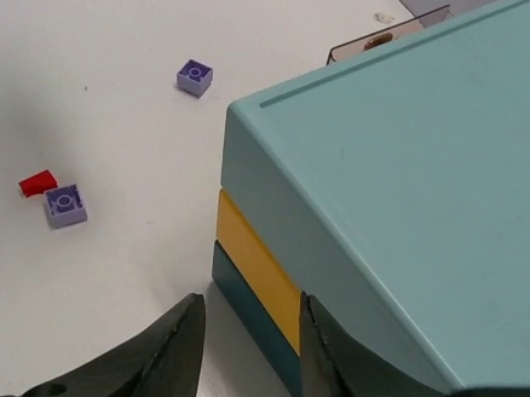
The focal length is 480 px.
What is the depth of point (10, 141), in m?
0.507
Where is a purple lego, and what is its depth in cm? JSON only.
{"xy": [194, 79], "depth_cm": 56.4}
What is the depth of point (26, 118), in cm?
52.4
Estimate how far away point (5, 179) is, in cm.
48.4
